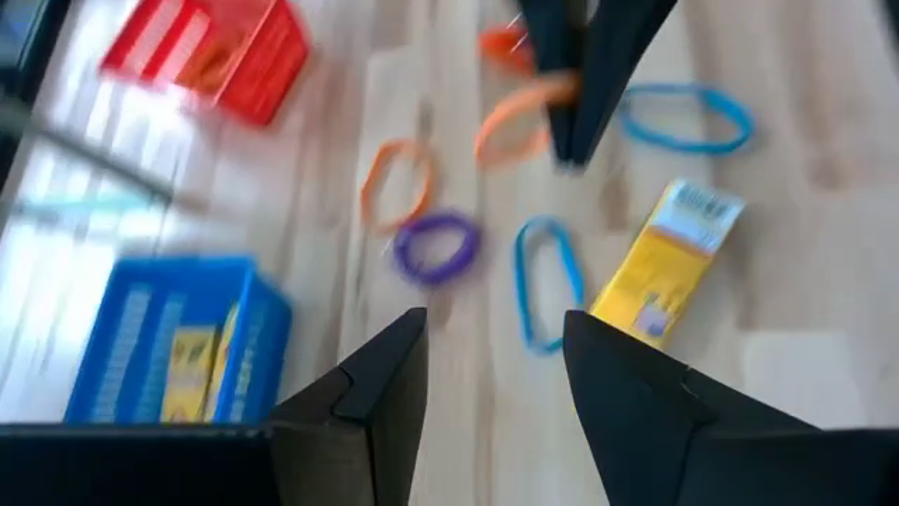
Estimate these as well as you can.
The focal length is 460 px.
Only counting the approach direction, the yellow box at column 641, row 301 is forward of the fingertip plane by 10.7 cm.
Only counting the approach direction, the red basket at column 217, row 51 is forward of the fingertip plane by 34.4 cm.
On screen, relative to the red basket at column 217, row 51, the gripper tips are lower.
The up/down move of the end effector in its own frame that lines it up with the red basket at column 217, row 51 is 9.0 cm up.
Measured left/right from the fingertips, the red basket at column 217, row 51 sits 22.2 cm left.
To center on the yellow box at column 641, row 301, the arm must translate right.
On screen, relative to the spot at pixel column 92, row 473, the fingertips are higher.
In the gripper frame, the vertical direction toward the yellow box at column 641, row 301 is down.
